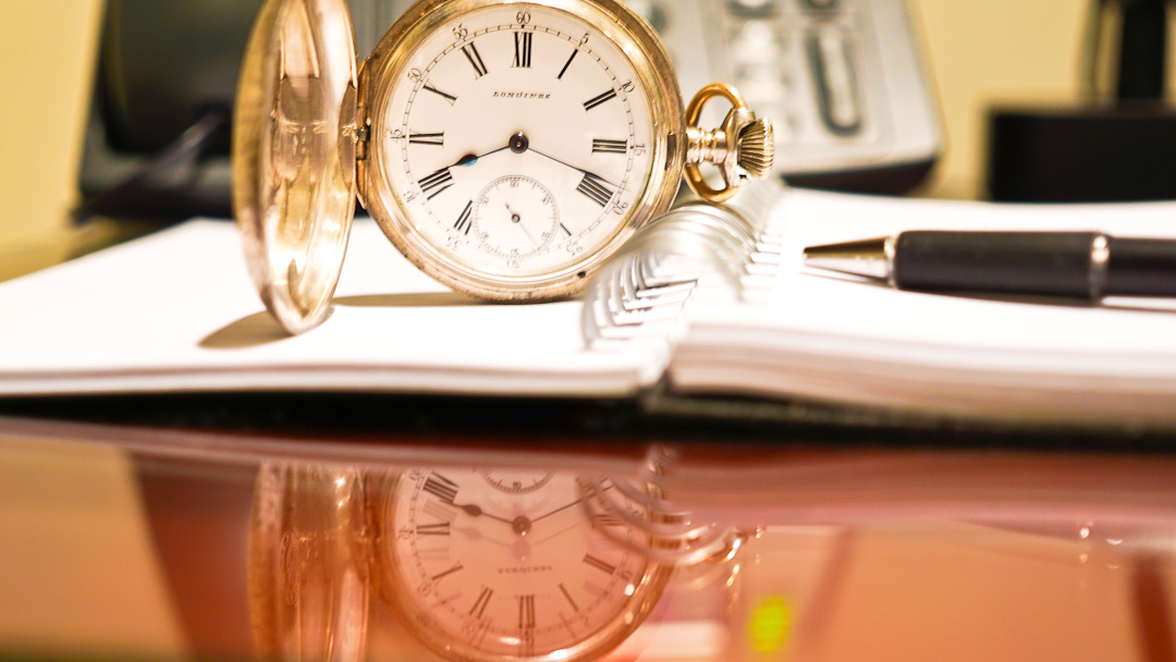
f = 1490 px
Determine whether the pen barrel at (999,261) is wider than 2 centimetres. no
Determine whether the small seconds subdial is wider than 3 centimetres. no
